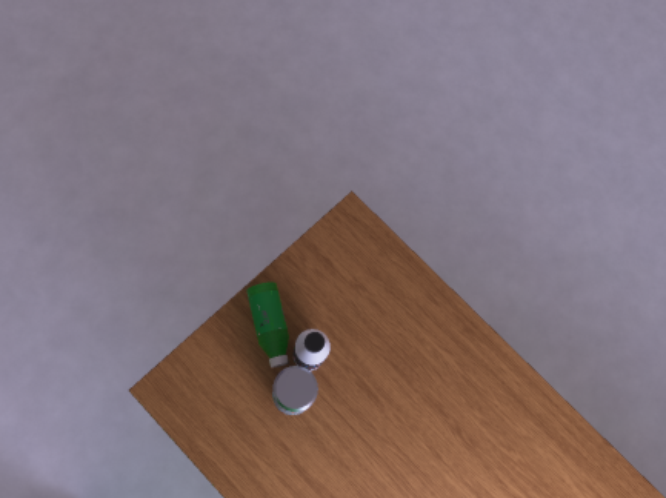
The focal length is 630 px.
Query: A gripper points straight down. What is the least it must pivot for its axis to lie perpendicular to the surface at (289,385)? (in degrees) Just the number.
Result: 0
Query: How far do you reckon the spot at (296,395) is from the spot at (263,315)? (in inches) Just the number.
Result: 6
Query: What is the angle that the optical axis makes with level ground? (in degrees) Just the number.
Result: 72
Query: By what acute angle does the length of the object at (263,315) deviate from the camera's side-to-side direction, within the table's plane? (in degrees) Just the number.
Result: 75
